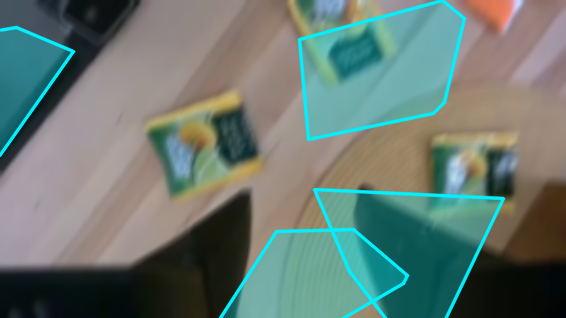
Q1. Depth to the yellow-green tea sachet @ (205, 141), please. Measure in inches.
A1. About 8.8 inches.

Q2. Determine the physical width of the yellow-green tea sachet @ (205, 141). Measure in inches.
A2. Looks like 2.8 inches.

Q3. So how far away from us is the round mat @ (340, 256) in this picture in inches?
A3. I'd estimate 9.3 inches.

